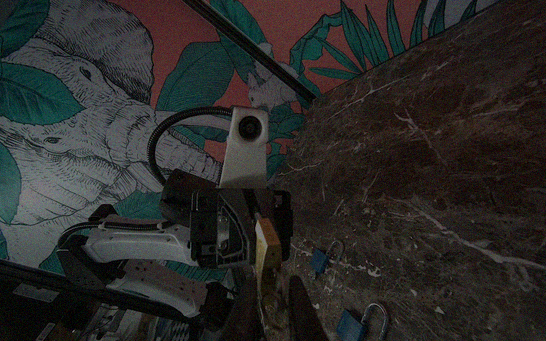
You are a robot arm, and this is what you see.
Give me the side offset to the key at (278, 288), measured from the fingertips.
Right by 0.2 inches.
